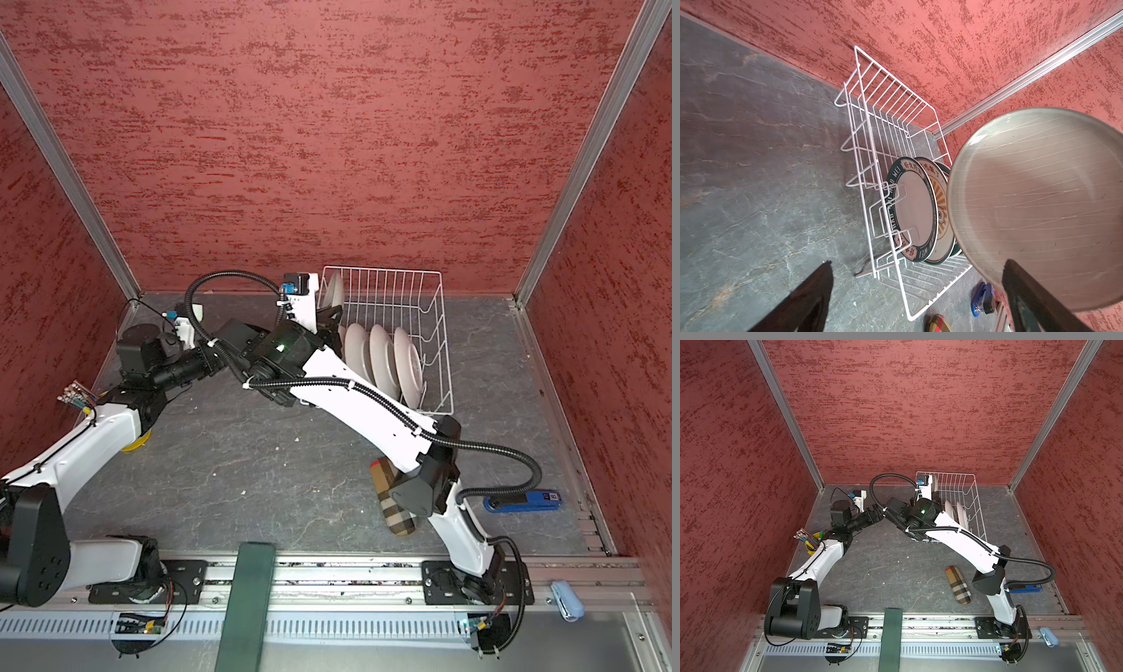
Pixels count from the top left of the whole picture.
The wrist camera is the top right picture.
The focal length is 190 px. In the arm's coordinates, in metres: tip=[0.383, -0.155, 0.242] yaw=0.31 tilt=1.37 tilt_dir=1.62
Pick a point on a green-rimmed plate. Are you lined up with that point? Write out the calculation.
Green-rimmed plate: at (913, 207)
Spot straight below the gripper: (748, 317)
Error right in the image: about 0.151 m
Error up in the image: about 0.163 m
Image right, in the arm's axes = (cos(yaw), sin(yaw)) = (cos(0.31), sin(0.31)) = (0.952, 0.305)
Image up, in the arm's axes = (-sin(yaw), cos(yaw)) = (-0.305, 0.952)
Move = error right * image right + error up * image up = 0.151 * (0.952, 0.305) + 0.163 * (-0.305, 0.952) = (0.094, 0.201) m
Target = tip + move = (0.383, -0.155) + (0.094, 0.201) = (0.477, 0.046) m
Distance to move = sqrt(0.094^2 + 0.201^2) = 0.222 m
Lined up (within 0.02 m)? 0.222 >= 0.02, so no
